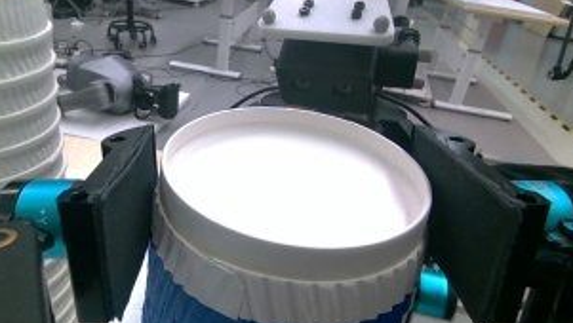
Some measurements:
Tell me the distance from the viewpoint to pixel [111, 147]. Report lengths in centimeters. Answer: 9
Tell me the distance from the viewpoint to pixel [145, 80]. Report lengths in centimeters. Answer: 194
Tell me the distance from the viewpoint to the cup near [290, 236]. Report lengths in centimeters. Answer: 8
Tell me the distance from the viewpoint to pixel [530, 92]. Report lengths in centimeters. Answer: 319
